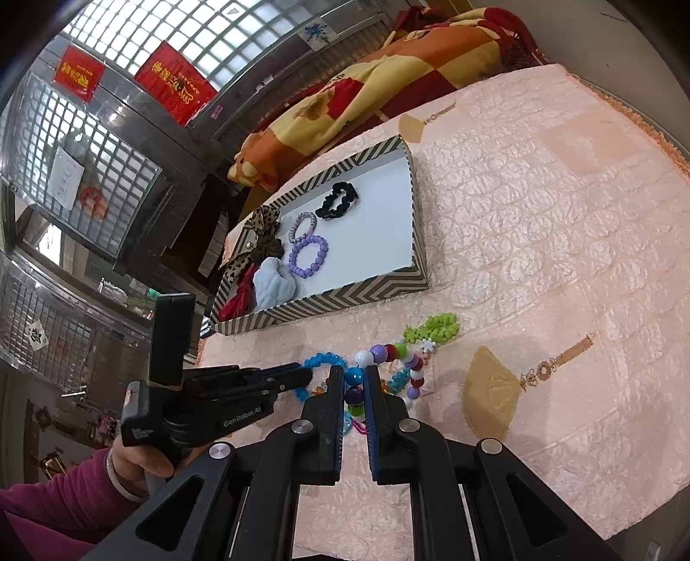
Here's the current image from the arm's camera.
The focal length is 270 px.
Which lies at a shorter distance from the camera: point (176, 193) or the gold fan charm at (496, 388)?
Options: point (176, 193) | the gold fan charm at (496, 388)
the gold fan charm at (496, 388)
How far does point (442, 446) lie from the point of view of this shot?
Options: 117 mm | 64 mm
64 mm
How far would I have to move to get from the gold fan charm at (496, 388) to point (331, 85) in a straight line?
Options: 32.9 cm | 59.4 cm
59.4 cm
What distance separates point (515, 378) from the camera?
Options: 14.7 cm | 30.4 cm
14.7 cm
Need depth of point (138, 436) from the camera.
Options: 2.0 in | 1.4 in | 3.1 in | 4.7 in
4.7 in
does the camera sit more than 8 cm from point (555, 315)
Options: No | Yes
Yes
